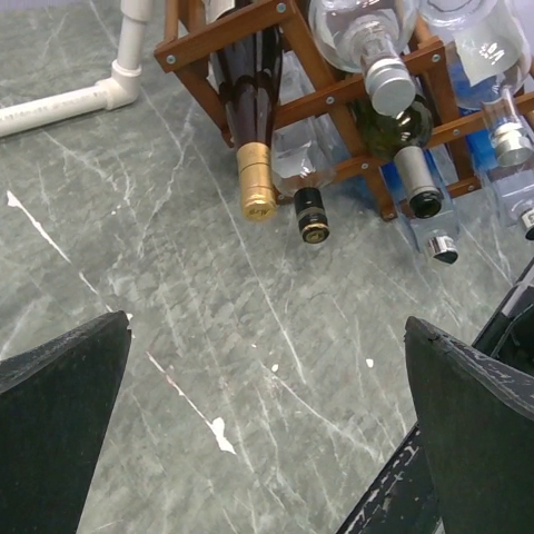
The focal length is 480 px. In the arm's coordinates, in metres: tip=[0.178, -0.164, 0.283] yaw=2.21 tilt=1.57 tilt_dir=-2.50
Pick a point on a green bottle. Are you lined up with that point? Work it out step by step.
Green bottle: pixel (395, 136)
Going straight down, the gripper lands at: (146, 513)
Error right in the image ≈ 0.158 m
Error up in the image ≈ 0.316 m
Image right, in the arm's axes = (cos(yaw), sin(yaw)) = (cos(2.21), sin(2.21)) = (-0.597, 0.803)
Image up, in the arm's axes = (-sin(yaw), cos(yaw)) = (-0.803, -0.597)
Move = error right × image right + error up × image up = 0.158 × (-0.597, 0.803) + 0.316 × (-0.803, -0.597) = (-0.348, -0.062) m
Target = tip + move = (0.178, -0.164) + (-0.348, -0.062) = (-0.170, -0.226) m
Length of the move = √((-0.348)² + (-0.062)²) = 0.353 m
Lined up (within 0.02 m)? 0.353 ≥ 0.02, so no
